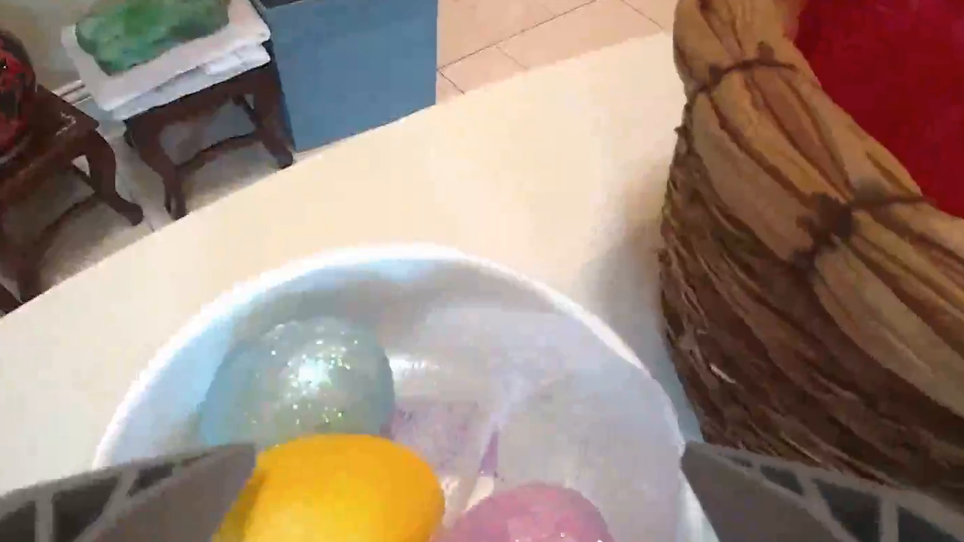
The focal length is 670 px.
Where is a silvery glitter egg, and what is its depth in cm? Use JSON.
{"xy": [298, 383], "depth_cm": 15.7}
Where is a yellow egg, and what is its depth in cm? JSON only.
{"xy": [320, 535], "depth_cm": 13.3}
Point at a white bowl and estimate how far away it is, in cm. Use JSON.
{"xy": [588, 394], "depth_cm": 17.4}
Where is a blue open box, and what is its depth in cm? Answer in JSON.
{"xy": [340, 5], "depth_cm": 110.8}
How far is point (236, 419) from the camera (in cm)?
15.8
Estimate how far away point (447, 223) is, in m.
0.26
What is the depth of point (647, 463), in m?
0.16
